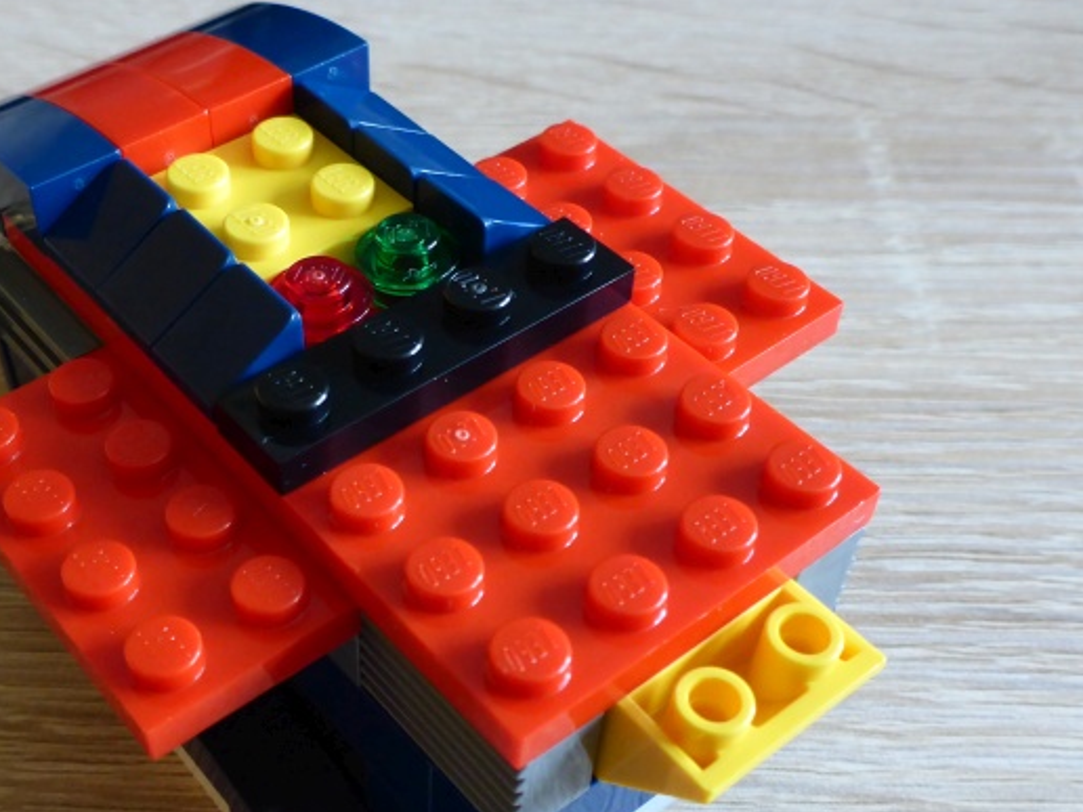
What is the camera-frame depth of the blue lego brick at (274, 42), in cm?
12.2
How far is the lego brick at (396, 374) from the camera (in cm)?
9.6
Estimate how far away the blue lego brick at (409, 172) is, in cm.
10.9
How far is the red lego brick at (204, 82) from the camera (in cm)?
11.9
